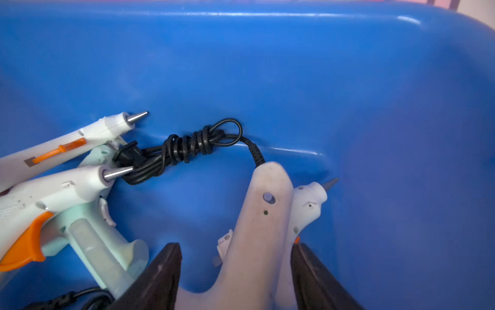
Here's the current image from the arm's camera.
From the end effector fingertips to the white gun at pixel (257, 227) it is 2.4 cm.
